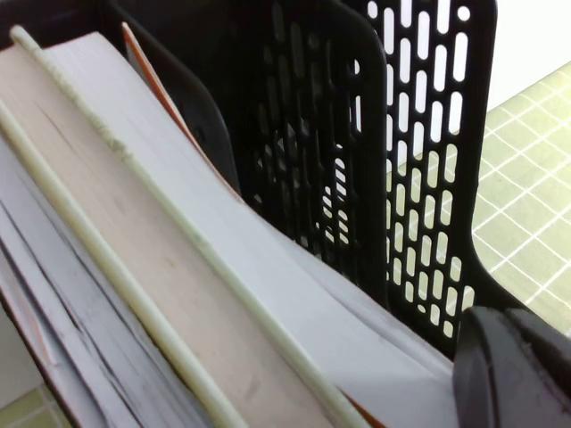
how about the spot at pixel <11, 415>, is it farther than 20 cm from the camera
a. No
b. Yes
b
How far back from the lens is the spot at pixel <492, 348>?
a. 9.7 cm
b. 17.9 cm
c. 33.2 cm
a
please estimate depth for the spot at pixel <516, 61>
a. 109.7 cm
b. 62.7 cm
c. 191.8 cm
b
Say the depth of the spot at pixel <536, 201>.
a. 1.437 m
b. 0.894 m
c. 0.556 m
c
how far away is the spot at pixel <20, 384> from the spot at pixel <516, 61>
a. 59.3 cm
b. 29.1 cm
a
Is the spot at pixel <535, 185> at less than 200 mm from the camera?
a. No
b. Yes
a
